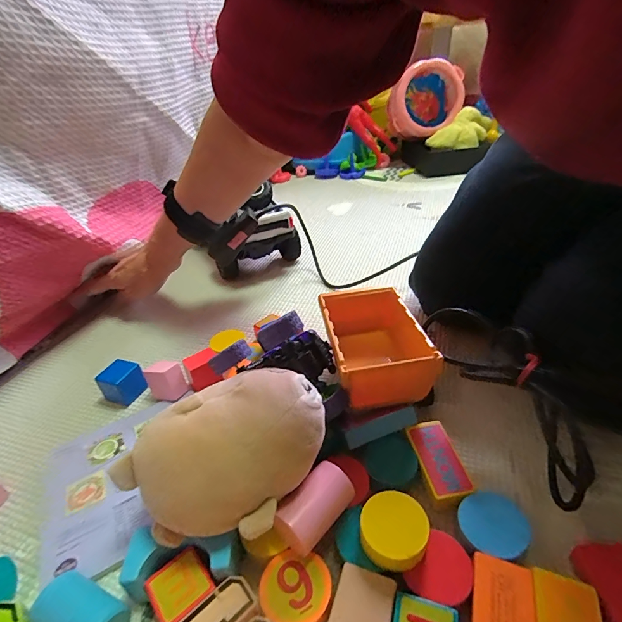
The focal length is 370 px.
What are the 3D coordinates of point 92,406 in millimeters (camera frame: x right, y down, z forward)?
(-207, 91, 352)

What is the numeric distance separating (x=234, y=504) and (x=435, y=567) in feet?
0.387

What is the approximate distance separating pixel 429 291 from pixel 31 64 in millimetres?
426

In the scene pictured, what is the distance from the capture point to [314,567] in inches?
8.30

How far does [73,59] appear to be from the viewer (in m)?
0.368

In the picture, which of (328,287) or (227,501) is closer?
(227,501)

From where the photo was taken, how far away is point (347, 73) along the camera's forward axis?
0.243m

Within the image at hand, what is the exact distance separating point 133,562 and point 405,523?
154 millimetres

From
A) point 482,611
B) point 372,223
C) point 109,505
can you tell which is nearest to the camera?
point 482,611

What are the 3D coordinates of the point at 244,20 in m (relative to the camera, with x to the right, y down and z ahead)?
(-0.044, -0.189, 0.242)

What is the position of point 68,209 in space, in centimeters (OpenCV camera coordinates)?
(-26.7, -11.1, 40.8)

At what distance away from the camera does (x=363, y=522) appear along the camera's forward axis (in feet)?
0.714

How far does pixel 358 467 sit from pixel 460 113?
0.940 metres

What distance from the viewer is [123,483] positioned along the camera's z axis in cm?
21.5

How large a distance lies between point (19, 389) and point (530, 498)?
47.3 centimetres

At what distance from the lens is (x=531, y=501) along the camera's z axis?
24.9 centimetres

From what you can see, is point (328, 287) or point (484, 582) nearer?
point (484, 582)

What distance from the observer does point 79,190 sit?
42.0 cm

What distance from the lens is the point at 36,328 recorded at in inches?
17.24

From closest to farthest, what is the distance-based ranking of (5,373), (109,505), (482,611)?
(482,611), (109,505), (5,373)

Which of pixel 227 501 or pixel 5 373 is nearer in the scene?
pixel 227 501

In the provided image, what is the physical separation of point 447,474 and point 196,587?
16.8 cm

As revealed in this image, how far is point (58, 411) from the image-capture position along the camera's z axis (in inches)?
13.78
